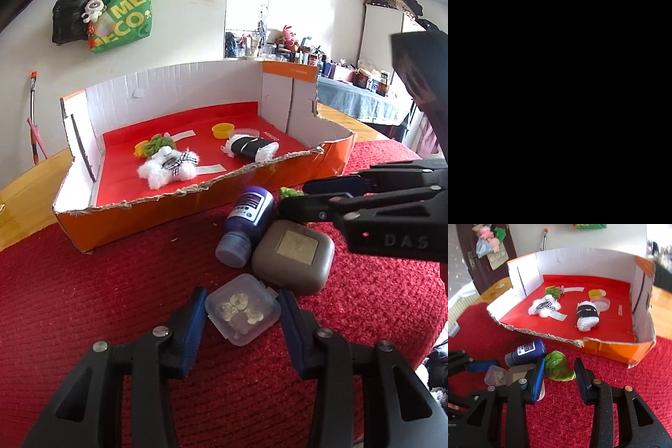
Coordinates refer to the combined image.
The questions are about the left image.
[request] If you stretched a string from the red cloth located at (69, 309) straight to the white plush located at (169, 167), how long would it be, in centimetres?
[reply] 15.0 cm
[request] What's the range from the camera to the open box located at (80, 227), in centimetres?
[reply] 12.5 cm
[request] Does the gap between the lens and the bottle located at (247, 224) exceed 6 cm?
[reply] yes
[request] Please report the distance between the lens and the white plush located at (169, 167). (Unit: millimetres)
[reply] 191 mm
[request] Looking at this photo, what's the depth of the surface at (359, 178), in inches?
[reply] 5.1 in
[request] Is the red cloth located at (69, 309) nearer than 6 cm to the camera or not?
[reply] no
